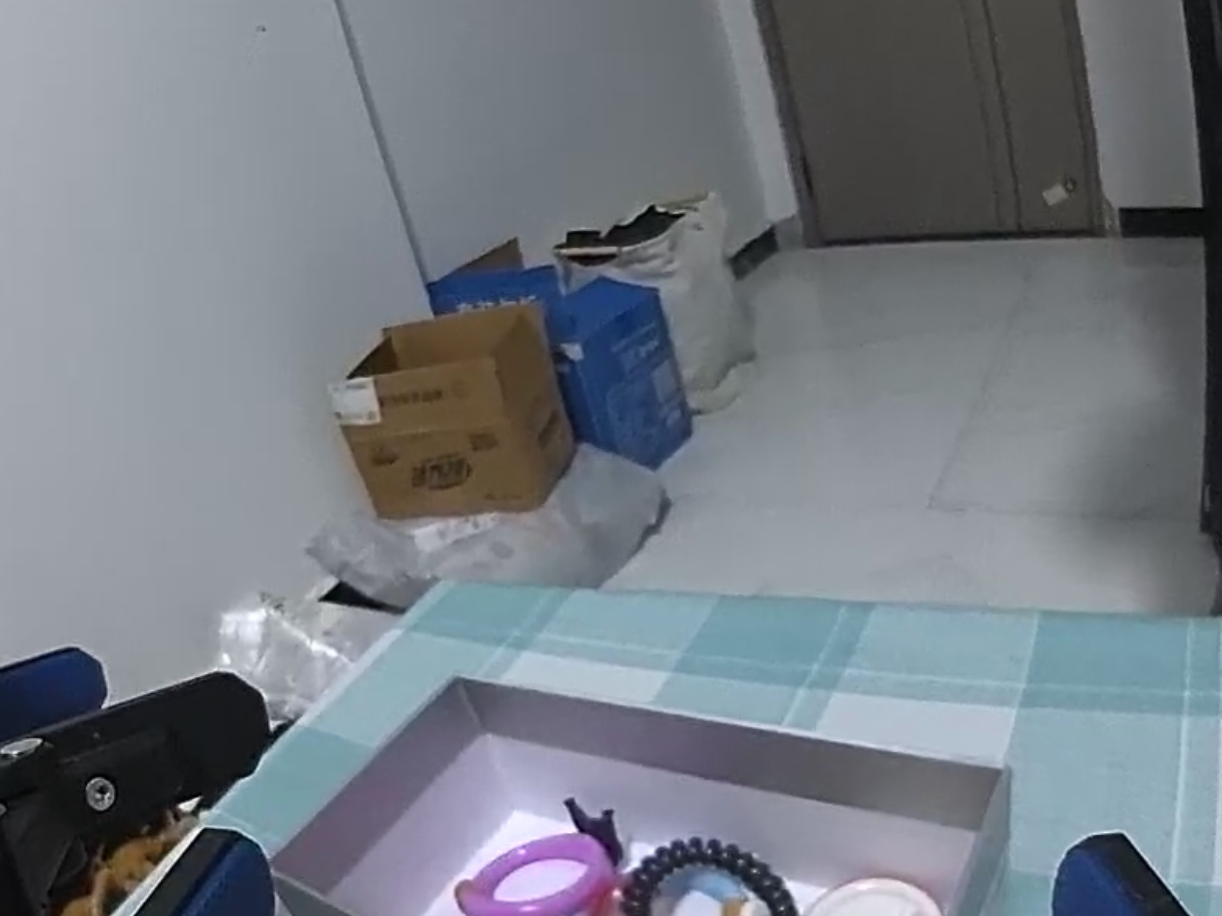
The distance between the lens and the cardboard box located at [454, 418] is 118.6 cm.
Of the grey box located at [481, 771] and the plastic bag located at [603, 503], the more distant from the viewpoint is the plastic bag.
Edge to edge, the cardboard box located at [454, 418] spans 29.1 cm.
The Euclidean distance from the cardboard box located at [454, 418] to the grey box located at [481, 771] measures 92.7 cm.
